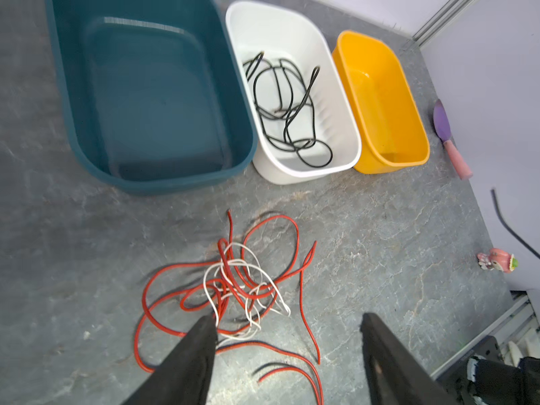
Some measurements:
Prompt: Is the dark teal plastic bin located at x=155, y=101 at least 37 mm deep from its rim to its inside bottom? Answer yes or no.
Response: yes

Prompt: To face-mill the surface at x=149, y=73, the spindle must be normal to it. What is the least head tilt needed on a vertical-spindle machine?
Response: 2 degrees

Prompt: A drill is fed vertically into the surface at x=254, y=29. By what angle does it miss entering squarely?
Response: 75 degrees

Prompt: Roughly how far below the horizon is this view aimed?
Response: 62 degrees

